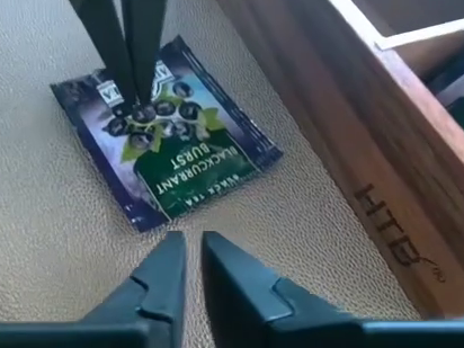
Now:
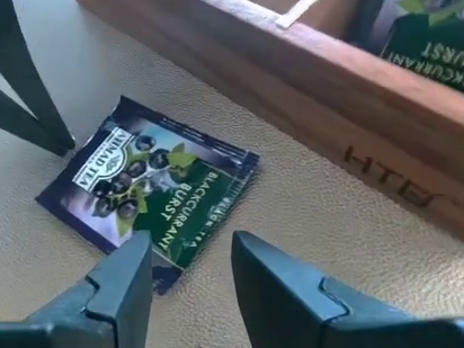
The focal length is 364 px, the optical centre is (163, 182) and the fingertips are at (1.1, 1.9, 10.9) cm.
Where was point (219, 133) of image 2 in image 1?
[253, 117]
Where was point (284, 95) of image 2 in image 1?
[337, 111]
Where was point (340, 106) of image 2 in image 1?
[389, 144]
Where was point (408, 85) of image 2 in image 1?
out of view
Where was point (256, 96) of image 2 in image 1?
[306, 102]
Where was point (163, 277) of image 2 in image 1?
[147, 216]
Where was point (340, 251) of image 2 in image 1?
[313, 269]
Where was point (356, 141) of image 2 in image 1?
[380, 183]
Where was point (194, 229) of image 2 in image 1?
[195, 189]
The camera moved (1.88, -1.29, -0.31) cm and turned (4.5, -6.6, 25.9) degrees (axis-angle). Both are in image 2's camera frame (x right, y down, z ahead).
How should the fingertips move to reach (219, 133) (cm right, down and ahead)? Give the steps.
Same point in image 1: (253, 117)
Lens distortion: small
Corrected for the turn = (253, 117) rotated by (-4.5, 6.6, -25.9) degrees = (264, 101)
Disparity in x = 264 − 219 = 45 px
Pixels from centre = 264 − 163 = 101 px
Depth = (focal length × move right − pixels from centre × move ahead) ÷ disparity = (364 × 1.88 − 101 × (-0.31)) ÷ 45 = (684.32 − (-31.31)) ÷ 45 = 715.63 ÷ 45 = 15.9 cm
Right of the camera = (x − centre x) × depth ÷ focal length = (219 − 163) × 15.9 ÷ 364 = 2.4 cm
Down from the camera = (y − centre y) × depth ÷ focal length = (133 − 182) × 15.9 ÷ 364 = -2.1 cm
From the fingertips = (right, down, depth) − fingertips = (2.4, -2.1, 15.9) − (1.1, 1.9, 10.9) = (1.3, -4.0, 5.0) cm
Is that point where the fingertips would close? no
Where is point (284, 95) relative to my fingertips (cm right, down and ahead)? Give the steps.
Same point in image 1: (337, 111)
Lens distortion: small
Corrected for the turn = (337, 111) rotated by (-4.5, 6.6, -25.9) degrees = (341, 56)
Disparity in x = 341 − 284 = 57 px
Pixels from centre = 341 − 163 = 178 px
Depth = (focal length × move right − pixels from centre × move ahead) ÷ disparity = (364 × 1.88 − 178 × (-0.31)) ÷ 57 = (684.32 − (-55.18)) ÷ 57 = 739.5 ÷ 57 = 13.0 cm
Right of the camera = (x − centre x) × depth ÷ focal length = (284 − 163) × 13.0 ÷ 364 = 4.3 cm
Down from the camera = (y − centre y) × depth ÷ focal length = (95 − 182) × 13.0 ÷ 364 = -3.1 cm
From the fingertips = (right, down, depth) − fingertips = (4.3, -3.1, 13.0) − (1.1, 1.9, 10.9) = (3.2, -5.0, 2.1) cm
Is that point where the fingertips would close? no
